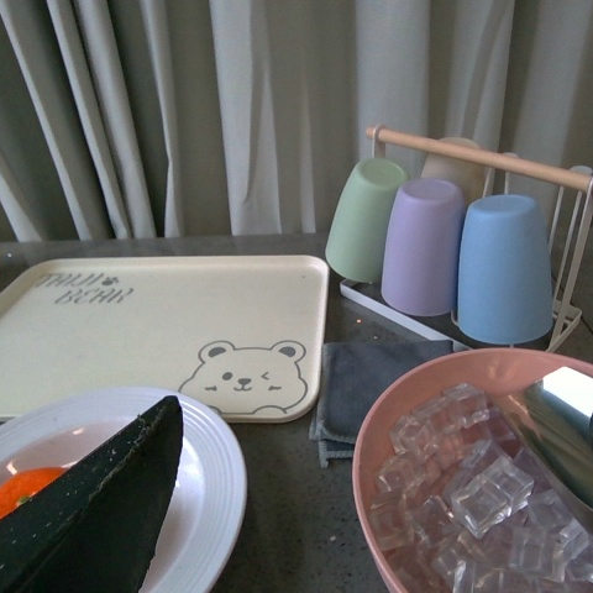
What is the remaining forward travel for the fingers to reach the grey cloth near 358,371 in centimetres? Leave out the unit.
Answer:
26.7
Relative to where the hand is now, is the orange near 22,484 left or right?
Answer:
left
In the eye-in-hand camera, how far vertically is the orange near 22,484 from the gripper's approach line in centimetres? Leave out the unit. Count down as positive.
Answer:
+16.0
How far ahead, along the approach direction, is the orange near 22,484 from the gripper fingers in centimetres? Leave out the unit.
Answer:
11.2
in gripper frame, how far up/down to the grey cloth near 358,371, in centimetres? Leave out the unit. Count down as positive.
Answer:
+19.9
